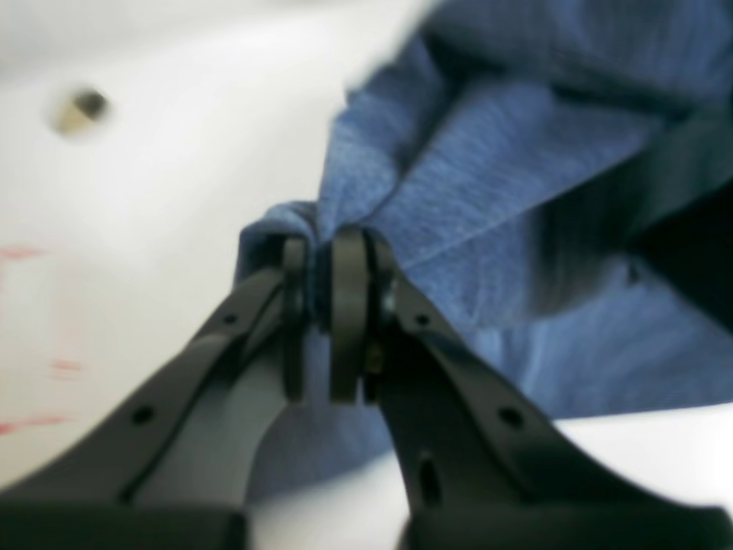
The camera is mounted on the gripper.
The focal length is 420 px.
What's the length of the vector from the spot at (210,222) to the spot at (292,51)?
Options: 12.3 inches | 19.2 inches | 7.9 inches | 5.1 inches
7.9 inches

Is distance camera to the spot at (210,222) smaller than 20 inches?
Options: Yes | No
Yes

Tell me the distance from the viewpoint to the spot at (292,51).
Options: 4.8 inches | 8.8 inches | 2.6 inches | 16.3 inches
16.3 inches

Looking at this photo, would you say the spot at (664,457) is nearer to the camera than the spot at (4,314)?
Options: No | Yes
Yes

